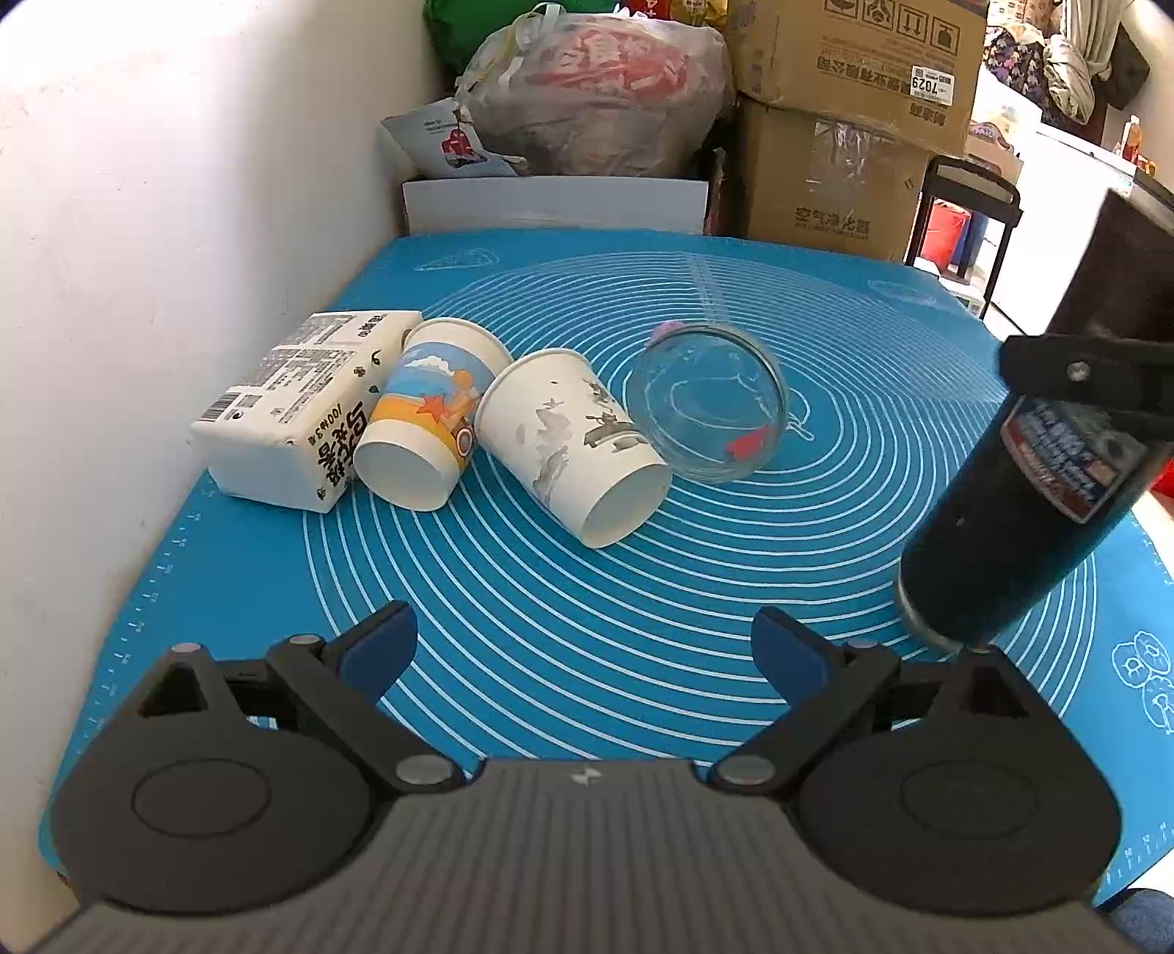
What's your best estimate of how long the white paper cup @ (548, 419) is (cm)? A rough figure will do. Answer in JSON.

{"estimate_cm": 9}

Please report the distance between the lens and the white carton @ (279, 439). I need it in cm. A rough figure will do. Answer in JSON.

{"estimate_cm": 22}

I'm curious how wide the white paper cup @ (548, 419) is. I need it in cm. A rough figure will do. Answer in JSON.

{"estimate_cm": 6}

